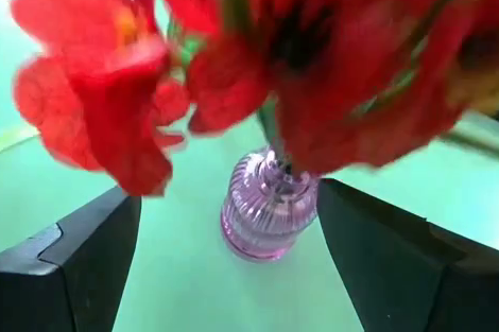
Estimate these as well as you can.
What's the fingertip-to-target distance if the target is the pink vase near (269, 210)?
Answer: That's about 10.9 cm.
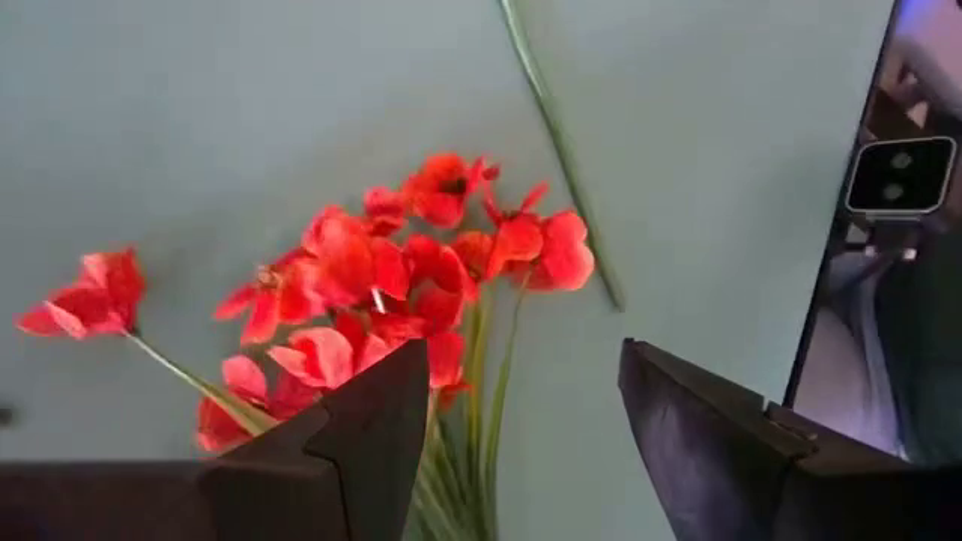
What's the fingertip-to-target distance if the target is the orange-red spray near (408, 286)?
Answer: That's about 3.8 cm.
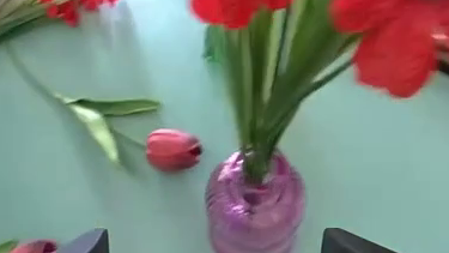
What's the fingertip-to-target distance if the target is the purple vase?
Answer: That's about 10.8 cm.
